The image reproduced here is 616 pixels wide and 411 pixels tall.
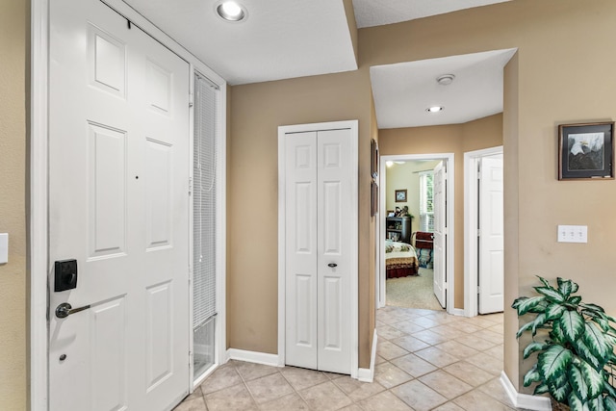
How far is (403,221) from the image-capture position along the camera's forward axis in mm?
8086

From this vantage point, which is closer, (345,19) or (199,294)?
(345,19)

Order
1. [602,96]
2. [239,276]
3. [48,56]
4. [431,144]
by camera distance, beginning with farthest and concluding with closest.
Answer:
[431,144], [239,276], [602,96], [48,56]

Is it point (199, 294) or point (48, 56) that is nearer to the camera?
point (48, 56)

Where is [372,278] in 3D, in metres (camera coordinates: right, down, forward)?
(0.58, 0.66, 2.66)

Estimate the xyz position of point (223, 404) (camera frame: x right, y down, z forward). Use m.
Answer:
(-0.59, 1.40, 2.07)

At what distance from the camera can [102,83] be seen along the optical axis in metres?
1.53

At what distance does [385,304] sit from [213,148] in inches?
128

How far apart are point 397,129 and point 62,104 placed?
12.4 feet

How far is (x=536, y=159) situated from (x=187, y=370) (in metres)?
2.91

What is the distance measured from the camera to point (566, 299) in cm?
181

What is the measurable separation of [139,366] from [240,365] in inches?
41.4

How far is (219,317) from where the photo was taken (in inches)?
103

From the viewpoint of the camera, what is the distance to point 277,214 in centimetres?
262

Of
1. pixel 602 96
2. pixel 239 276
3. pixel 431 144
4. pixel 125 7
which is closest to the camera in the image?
pixel 125 7

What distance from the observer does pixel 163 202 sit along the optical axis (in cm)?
195

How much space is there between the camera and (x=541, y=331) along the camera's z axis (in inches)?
79.4

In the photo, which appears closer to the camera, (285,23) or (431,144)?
(285,23)

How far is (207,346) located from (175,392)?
50 centimetres

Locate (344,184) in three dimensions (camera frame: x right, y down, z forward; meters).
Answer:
(0.30, -0.17, 2.42)

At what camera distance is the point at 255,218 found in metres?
2.70

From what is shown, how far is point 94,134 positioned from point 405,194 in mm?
7947

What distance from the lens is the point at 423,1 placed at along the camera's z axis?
212 cm
